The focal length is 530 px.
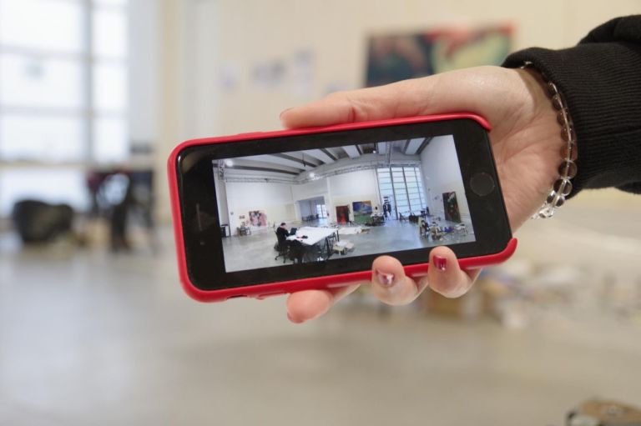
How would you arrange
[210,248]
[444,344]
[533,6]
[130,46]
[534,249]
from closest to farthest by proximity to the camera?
[210,248], [444,344], [534,249], [533,6], [130,46]

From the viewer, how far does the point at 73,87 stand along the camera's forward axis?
4.01 meters

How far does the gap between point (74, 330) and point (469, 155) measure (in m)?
1.25

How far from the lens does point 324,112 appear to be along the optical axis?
550 millimetres

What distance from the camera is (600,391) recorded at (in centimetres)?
108

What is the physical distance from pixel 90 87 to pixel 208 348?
3.40m

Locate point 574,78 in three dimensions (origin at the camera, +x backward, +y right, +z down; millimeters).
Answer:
(-583, 279, -148)

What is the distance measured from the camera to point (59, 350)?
1261 mm

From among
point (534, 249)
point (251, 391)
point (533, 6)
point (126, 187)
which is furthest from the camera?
point (126, 187)

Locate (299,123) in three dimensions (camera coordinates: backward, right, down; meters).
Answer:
(-0.55, -0.02, -0.09)

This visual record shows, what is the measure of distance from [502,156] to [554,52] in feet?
0.44

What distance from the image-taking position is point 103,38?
408 centimetres

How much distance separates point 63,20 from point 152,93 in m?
0.81

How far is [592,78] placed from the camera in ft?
1.92

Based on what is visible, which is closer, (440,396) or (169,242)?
(440,396)

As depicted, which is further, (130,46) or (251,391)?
(130,46)

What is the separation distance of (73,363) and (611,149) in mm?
1118

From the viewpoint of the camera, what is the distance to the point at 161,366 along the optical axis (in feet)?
3.78

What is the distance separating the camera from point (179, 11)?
148 inches

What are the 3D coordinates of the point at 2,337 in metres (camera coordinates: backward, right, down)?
(-1.34, -0.80, 0.31)

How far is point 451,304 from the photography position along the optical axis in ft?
5.40

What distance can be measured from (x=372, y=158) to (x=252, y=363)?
0.76 m

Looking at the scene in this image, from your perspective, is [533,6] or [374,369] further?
[533,6]
